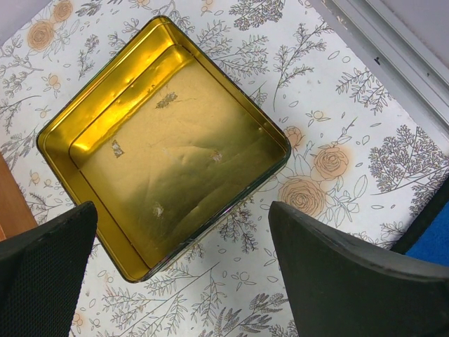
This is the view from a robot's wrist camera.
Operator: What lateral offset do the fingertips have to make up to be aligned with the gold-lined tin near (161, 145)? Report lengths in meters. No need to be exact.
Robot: 0.02m left
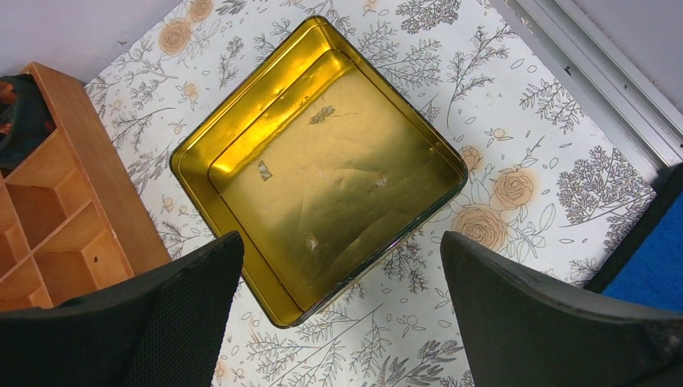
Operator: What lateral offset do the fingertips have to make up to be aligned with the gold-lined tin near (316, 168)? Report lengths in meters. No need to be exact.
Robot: 0.02m left
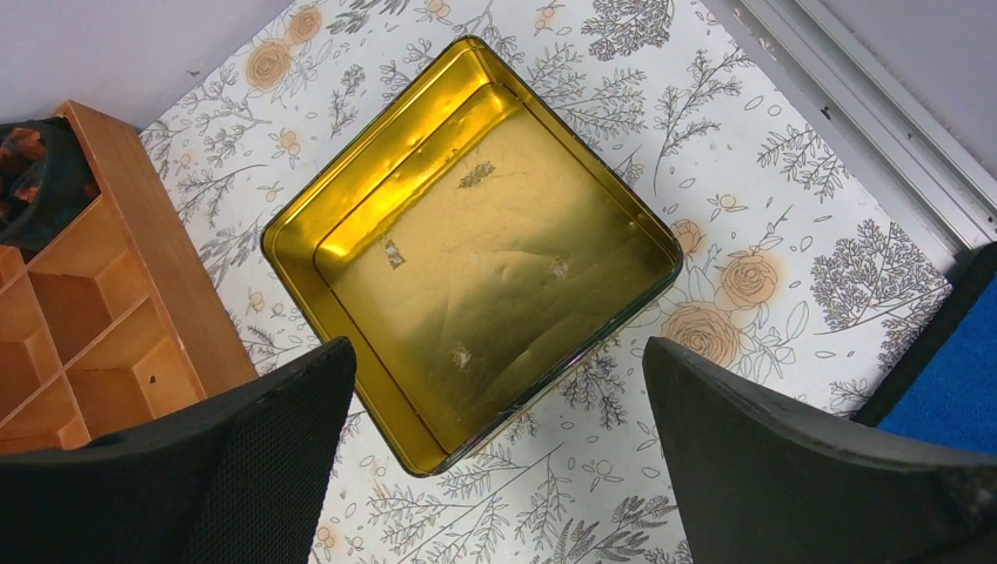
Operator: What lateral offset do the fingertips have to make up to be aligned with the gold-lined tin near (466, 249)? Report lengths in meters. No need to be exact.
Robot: 0.02m left
